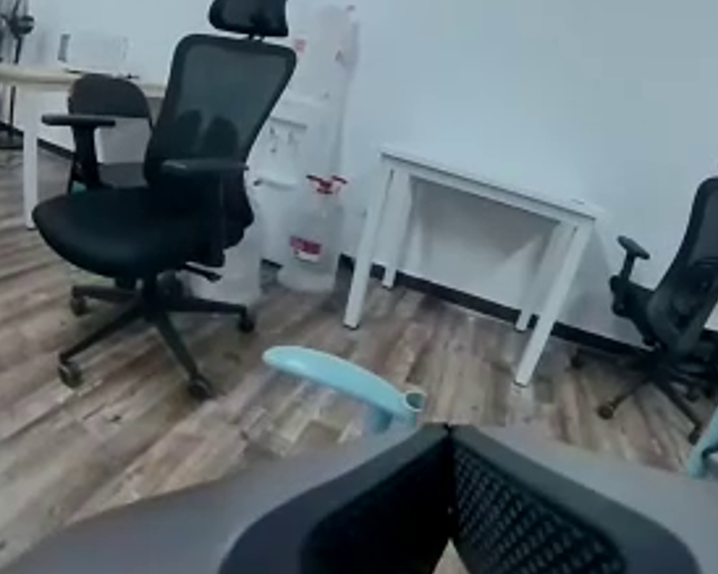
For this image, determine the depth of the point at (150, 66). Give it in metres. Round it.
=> 2.29
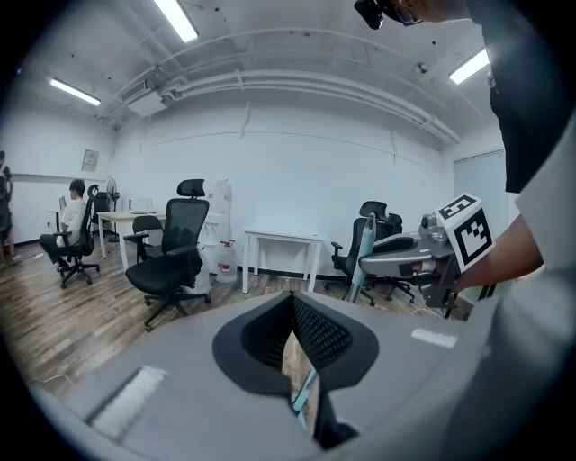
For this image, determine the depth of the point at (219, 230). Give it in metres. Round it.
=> 1.65
